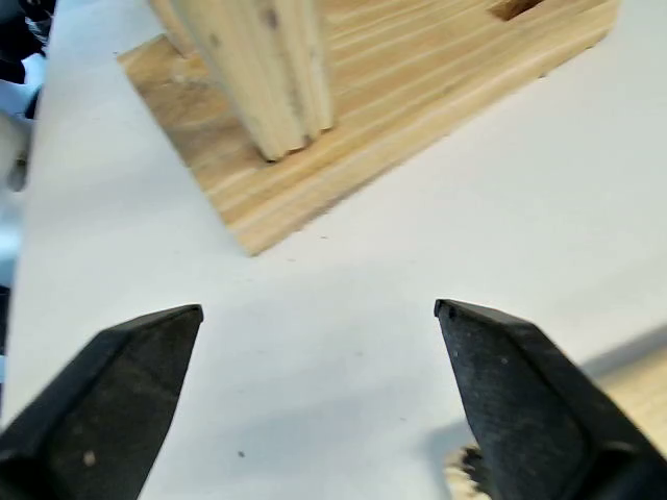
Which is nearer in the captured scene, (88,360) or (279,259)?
(88,360)

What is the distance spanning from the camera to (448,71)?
187 millimetres

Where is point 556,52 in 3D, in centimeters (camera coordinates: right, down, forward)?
(13.6, -13.4, 18.7)

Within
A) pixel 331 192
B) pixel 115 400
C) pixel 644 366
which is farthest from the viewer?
pixel 331 192

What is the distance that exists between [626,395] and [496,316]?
0.079 meters

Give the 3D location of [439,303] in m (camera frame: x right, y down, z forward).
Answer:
(0.036, 0.008, 0.101)

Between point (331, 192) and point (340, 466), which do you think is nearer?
point (340, 466)

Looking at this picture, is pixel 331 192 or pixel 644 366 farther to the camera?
pixel 331 192

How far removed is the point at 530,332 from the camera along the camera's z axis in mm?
67

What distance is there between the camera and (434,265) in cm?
14.9

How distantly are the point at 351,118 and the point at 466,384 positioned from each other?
0.506ft

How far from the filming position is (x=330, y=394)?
131 mm

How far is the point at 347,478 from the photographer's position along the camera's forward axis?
0.394 feet

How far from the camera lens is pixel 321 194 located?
0.169 m

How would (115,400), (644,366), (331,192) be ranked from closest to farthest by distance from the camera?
(115,400), (644,366), (331,192)

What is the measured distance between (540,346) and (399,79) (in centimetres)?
18.1

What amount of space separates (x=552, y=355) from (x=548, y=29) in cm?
22.8

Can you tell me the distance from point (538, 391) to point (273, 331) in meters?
0.106

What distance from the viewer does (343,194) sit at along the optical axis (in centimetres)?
17.3

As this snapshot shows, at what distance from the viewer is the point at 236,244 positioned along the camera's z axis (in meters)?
0.167

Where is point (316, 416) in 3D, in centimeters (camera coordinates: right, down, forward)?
(-0.4, 5.6, 12.8)

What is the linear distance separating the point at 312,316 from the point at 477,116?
0.498 ft

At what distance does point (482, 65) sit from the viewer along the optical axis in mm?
186
